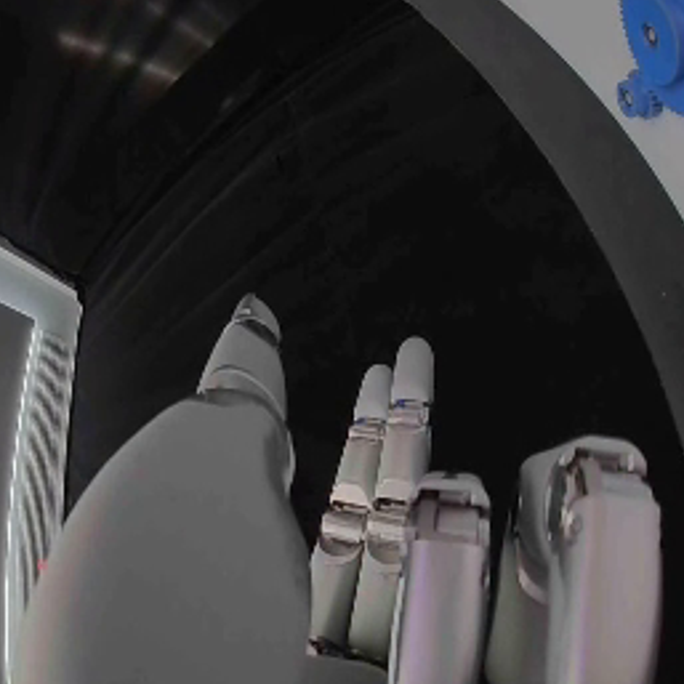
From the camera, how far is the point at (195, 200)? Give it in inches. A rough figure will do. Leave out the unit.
42
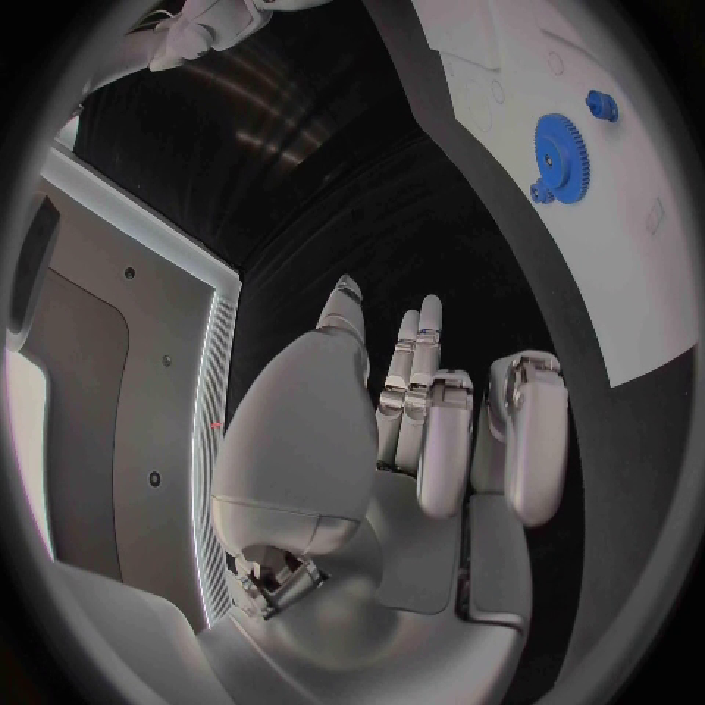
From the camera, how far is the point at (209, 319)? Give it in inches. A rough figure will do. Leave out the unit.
48
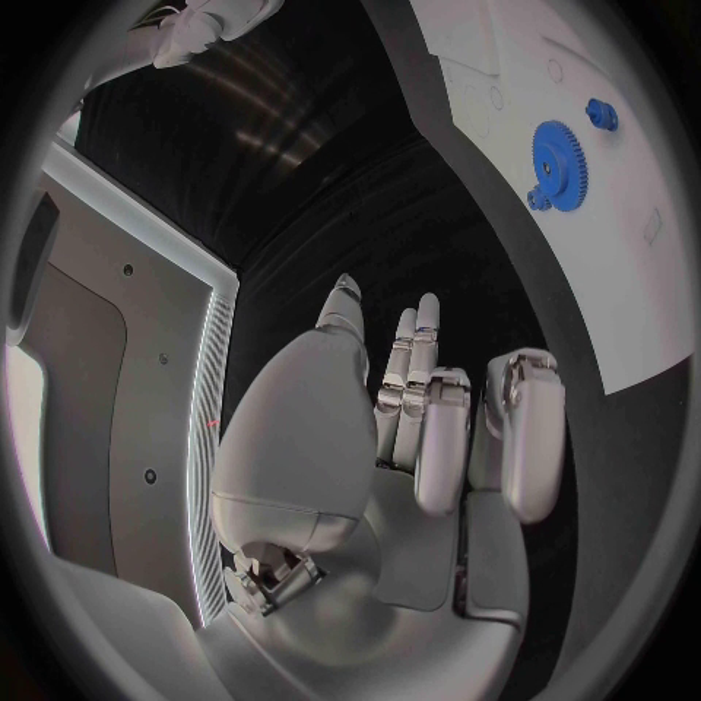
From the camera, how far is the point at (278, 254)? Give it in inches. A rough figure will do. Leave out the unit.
45
